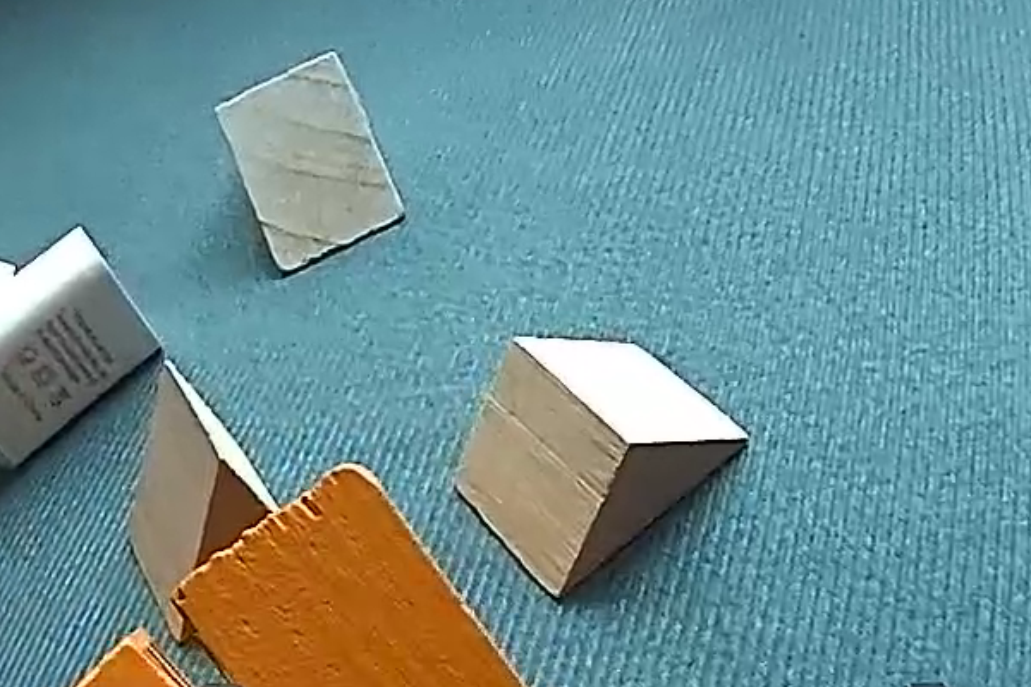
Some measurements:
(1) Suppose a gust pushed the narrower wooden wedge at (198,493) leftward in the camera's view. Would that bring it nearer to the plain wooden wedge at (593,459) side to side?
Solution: no
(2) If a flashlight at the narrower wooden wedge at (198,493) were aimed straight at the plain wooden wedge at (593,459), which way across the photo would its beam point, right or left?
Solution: right
